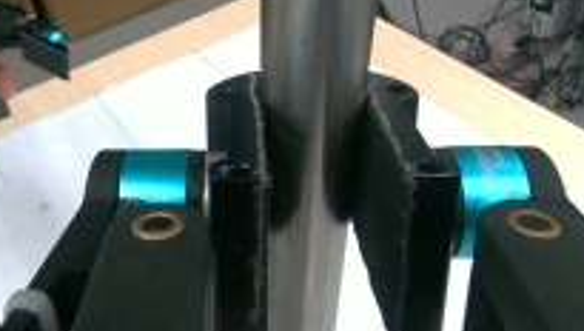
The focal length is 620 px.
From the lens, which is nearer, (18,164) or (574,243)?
(574,243)

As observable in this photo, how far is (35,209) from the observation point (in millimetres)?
554

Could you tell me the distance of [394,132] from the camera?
8.8 cm

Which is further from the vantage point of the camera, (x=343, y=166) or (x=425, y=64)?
(x=425, y=64)

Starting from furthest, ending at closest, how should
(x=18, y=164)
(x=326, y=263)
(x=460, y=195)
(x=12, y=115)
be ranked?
(x=12, y=115), (x=18, y=164), (x=326, y=263), (x=460, y=195)

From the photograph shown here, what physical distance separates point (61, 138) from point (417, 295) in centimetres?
59.7

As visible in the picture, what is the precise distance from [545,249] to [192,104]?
0.599 metres

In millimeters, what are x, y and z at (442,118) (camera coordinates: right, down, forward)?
(143, -46, 603)

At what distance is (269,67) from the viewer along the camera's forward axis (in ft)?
0.294

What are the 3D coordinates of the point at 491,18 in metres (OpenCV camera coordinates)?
(0.628, -0.467, 1.980)

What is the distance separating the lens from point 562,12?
1.758 m

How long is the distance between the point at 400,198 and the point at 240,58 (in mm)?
637

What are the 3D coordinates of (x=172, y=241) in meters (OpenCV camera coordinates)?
(-0.013, 0.008, 0.065)

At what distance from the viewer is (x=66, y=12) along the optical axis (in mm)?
1999

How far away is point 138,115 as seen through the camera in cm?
64.1

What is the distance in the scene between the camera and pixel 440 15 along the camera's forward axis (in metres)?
2.034

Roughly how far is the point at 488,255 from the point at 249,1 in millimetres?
784

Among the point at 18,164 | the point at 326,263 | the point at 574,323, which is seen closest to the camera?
the point at 574,323

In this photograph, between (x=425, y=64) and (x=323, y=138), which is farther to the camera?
(x=425, y=64)

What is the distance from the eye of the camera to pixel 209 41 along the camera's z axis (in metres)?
0.748

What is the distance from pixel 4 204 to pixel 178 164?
539 millimetres

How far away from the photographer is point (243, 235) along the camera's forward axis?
0.082 m

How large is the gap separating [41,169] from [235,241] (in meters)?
0.562
